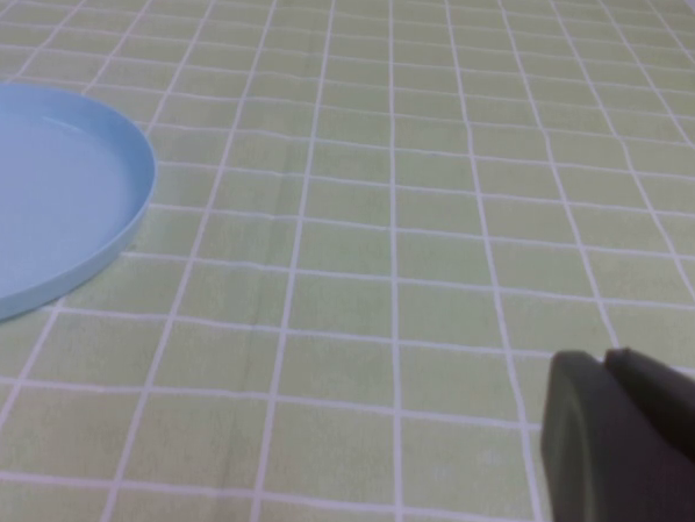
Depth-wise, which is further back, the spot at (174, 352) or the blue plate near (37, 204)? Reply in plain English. That would be the blue plate near (37, 204).
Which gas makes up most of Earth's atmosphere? Nitrogen makes up most of Earth's atmosphere.
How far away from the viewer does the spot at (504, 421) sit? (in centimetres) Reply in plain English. Its depth is about 29.8 cm.
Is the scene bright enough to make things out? Yes, the lighting is bright enough to see the scene clearly.
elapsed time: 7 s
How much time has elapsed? 7 seconds have elapsed.
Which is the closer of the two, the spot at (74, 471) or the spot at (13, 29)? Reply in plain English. The spot at (74, 471).
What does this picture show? A blue plate sits at the left of a pale green surface with a grid of light lines, and part of a dark gripper shows at the lower right.
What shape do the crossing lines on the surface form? Squares in a grid
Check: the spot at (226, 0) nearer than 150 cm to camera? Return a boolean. True
